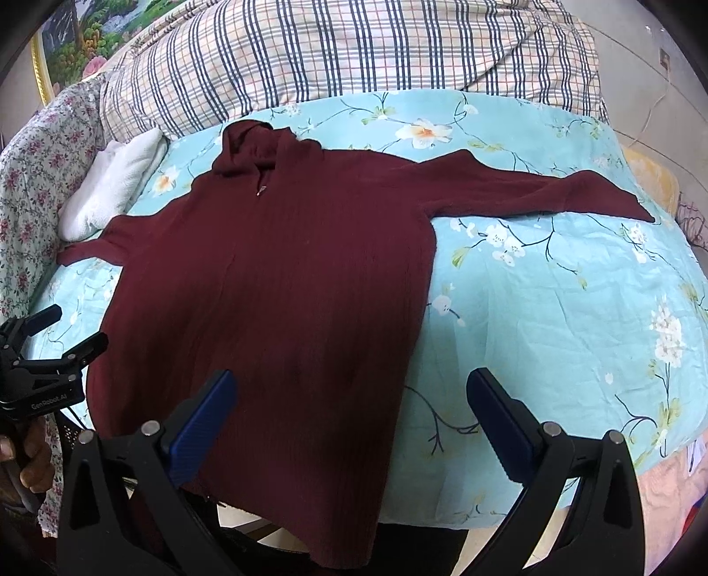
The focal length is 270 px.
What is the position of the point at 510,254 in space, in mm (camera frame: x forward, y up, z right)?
(224, 34, 150)

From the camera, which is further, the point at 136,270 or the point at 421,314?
the point at 136,270

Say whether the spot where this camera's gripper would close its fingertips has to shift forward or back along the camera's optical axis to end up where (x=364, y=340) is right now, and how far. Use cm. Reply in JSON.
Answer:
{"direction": "forward", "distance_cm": 6.6}

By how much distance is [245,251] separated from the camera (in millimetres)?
269

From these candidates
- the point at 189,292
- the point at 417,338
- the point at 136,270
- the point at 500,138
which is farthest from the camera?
the point at 500,138

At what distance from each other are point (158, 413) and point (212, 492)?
8.8 centimetres

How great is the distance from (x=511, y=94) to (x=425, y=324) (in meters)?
0.616

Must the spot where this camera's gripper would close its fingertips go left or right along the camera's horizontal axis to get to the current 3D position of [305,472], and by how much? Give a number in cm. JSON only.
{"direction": "left", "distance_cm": 2.9}

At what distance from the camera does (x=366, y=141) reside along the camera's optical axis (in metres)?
0.425

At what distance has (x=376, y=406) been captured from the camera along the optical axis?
163 mm

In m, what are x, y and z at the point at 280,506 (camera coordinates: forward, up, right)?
(0.127, -0.135, -0.044)

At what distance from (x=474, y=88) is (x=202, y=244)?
623 mm

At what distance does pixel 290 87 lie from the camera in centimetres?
47.6

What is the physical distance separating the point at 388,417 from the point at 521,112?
62.2cm

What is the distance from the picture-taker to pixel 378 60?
421 millimetres

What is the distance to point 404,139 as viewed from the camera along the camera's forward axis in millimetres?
406

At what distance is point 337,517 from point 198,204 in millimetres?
432

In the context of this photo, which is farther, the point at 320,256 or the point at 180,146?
the point at 180,146

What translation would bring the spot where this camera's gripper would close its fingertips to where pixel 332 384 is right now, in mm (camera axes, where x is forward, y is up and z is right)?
(48, -27, -14)

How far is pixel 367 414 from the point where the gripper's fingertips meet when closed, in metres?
0.053

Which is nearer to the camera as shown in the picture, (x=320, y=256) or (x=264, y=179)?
(x=320, y=256)

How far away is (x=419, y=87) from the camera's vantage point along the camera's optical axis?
461 mm

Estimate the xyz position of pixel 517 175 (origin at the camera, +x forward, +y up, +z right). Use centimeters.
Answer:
(29.9, 15.9, 22.8)

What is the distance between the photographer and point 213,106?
0.495 metres

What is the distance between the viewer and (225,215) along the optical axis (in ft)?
1.070

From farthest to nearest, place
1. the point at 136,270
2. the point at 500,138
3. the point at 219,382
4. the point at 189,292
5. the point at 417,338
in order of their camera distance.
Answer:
the point at 500,138
the point at 136,270
the point at 189,292
the point at 417,338
the point at 219,382
